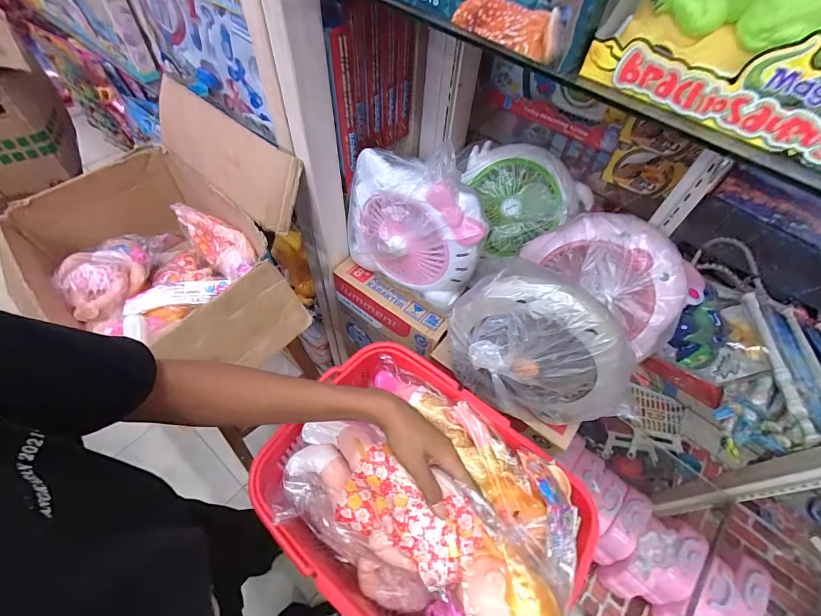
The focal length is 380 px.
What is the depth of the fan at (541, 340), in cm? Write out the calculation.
Endpoints: (450, 352), (634, 352)
Physical size: about 27.1 cm
Size in pixels = 634 - 450 = 184 px
Distance = focal length * physical size / size in pixels = 380 * 27.1 / 184 = 56.0 cm
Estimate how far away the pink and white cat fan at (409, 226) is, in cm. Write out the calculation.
Endpoints: (444, 143), (443, 310)
Physical size: about 28.9 cm
Size in pixels = sqrt((444 - 443)^2 + (310 - 143)^2) = 167 px
Distance = focal length * physical size / size in pixels = 380 * 28.9 / 167 = 65.8 cm
